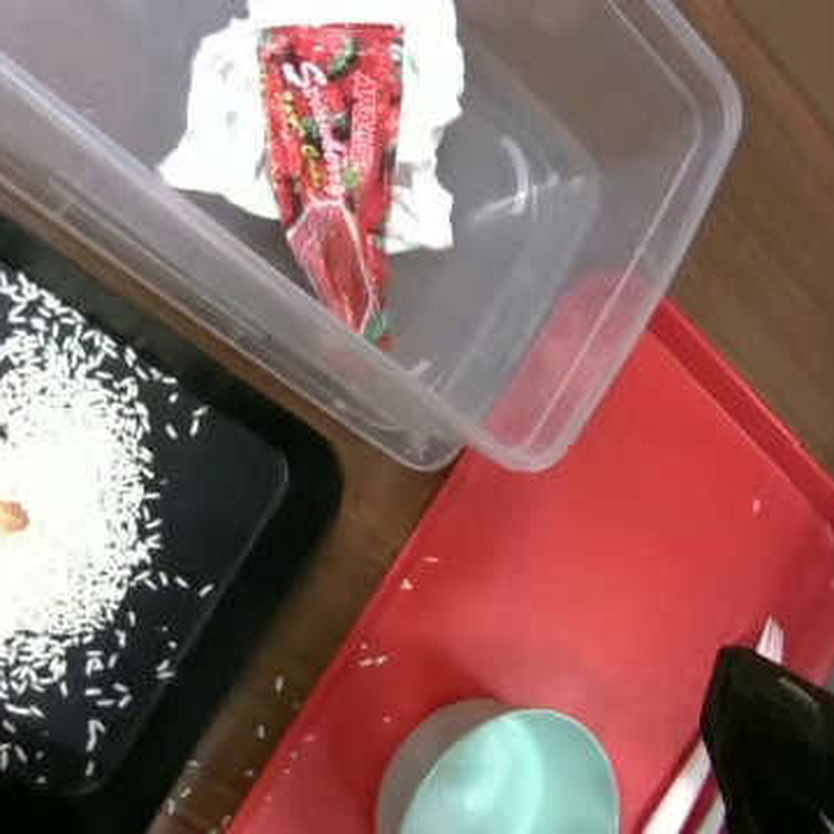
(1) What's the approach-axis offset to the red wrapper located at (332, 66) from the fingertips?
Options: 24.8cm | 101.0cm | 39.6cm | 63.3cm
Solution: 24.8cm
(2) How much do I need to move up or down, in my own frame, to center the gripper on the red wrapper located at (332, 66)?
Options: down 6.7cm | up 6.7cm
Solution: up 6.7cm
(3) Lateral offset, tool tip to the red wrapper located at (332, 66)?
Solution: Left 0.5cm.
